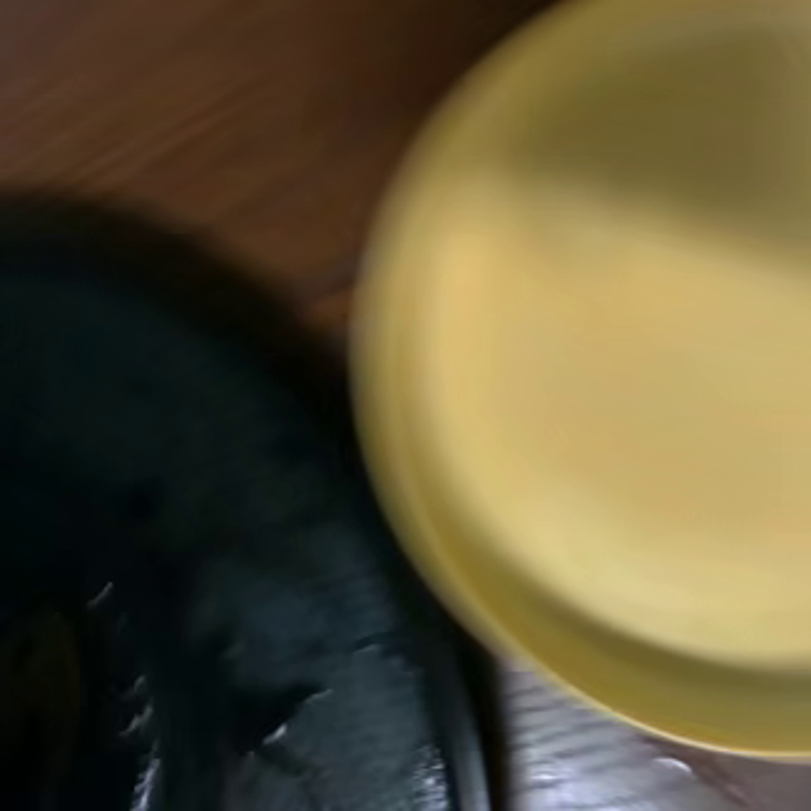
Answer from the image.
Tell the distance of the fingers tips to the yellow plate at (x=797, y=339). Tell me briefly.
Distance from the fingertips to the yellow plate: 15 centimetres.

